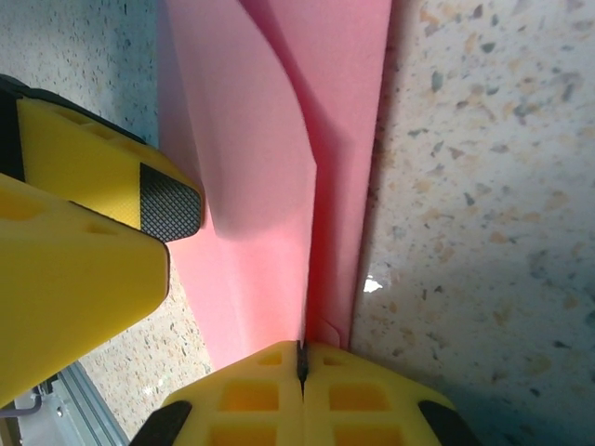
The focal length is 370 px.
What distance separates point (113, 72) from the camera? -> about 0.152 m
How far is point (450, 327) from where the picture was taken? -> about 0.068 m
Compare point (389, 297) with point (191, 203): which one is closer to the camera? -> point (389, 297)
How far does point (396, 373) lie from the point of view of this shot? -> about 0.078 m
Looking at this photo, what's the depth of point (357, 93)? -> about 0.071 m
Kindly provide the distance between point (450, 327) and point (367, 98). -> about 0.046 m
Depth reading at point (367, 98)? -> about 0.070 m
